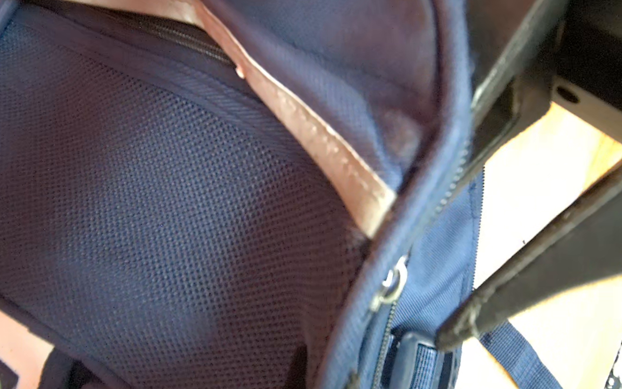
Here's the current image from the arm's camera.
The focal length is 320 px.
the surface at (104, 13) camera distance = 0.122 meters.
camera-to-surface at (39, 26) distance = 0.133 meters.
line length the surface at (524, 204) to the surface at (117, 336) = 0.261 meters.
